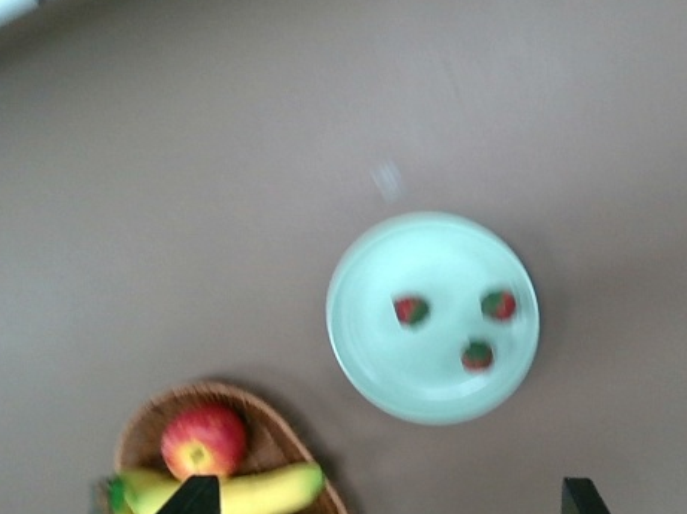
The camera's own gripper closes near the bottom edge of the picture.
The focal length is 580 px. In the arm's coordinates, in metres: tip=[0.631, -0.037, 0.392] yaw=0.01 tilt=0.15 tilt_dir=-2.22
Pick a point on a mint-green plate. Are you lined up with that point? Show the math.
Mint-green plate: at (443, 258)
Where the gripper would land: (455, 252)
Error right in the picture ≈ -0.012 m
Error up in the picture ≈ -0.006 m
Picture right, in the arm's axes = (cos(yaw), sin(yaw)) = (cos(0.01), sin(0.01)) = (1.000, 0.010)
Picture up, in the arm's axes = (-sin(yaw), cos(yaw)) = (-0.010, 1.000)
Move = error right × picture right + error up × picture up = -0.012 × (1.000, 0.010) + (-0.006) × (-0.010, 1.000) = (-0.012, -0.006) m
Target = tip + move = (0.631, -0.037) + (-0.012, -0.006) = (0.619, -0.043) m
Length of the move = √((-0.012)² + (-0.006)²) = 0.013 m
Lined up (within 0.02 m)? 0.013 < 0.02, so yes
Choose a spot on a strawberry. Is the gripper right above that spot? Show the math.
Strawberry: at (499, 303)
Where the gripper would land: (455, 252)
Error right in the picture ≈ 0.041 m
Error up in the picture ≈ -0.044 m
Picture right, in the arm's axes = (cos(yaw), sin(yaw)) = (cos(0.01), sin(0.01)) = (1.000, 0.010)
Picture up, in the arm's axes = (-sin(yaw), cos(yaw)) = (-0.010, 1.000)
Move = error right × picture right + error up × picture up = 0.041 × (1.000, 0.010) + (-0.044) × (-0.010, 1.000) = (0.041, -0.044) m
Target = tip + move = (0.631, -0.037) + (0.041, -0.044) = (0.672, -0.081) m
Length of the move = √(0.041² + (-0.044)²) = 0.060 m
Lined up (within 0.02 m)? 0.060 ≥ 0.02, so no
